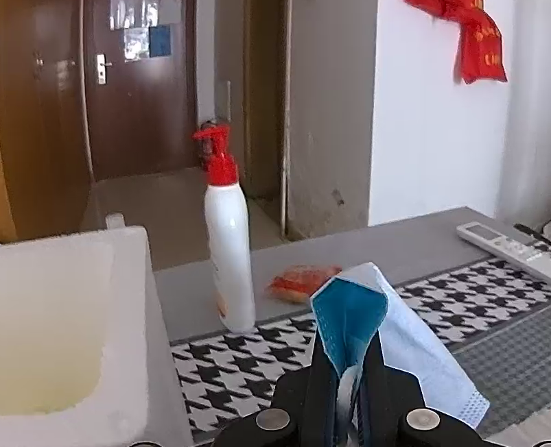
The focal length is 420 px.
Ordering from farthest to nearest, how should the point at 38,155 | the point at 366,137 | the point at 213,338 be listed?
the point at 38,155 > the point at 366,137 > the point at 213,338

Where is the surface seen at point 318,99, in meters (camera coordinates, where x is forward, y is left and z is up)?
(1.813, -0.179, 0.549)

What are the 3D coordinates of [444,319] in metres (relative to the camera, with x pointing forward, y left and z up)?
(0.413, -0.176, -0.102)

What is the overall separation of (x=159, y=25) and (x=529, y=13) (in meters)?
2.98

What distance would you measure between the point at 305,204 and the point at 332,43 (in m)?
0.82

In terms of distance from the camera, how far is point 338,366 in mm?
96

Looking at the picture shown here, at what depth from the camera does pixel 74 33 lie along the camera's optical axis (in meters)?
2.82

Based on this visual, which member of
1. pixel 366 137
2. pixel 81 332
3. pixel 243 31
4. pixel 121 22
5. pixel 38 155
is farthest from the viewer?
pixel 121 22

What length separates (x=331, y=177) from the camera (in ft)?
5.92

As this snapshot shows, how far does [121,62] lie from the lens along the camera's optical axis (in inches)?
132.92

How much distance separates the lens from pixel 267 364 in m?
0.37

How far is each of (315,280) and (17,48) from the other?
1539 millimetres

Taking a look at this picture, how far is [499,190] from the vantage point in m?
1.77

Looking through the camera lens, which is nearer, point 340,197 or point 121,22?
point 340,197

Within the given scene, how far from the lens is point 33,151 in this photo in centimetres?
159.3

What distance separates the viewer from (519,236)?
58.3 cm

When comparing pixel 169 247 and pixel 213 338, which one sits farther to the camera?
pixel 169 247

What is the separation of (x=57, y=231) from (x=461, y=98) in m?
1.95

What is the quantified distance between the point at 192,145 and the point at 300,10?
2234 mm

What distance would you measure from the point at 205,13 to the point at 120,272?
12.507 feet

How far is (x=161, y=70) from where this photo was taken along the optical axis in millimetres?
3521

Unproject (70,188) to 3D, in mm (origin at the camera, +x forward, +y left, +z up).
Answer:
(2438, 1303, 214)

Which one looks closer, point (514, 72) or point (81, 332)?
point (81, 332)
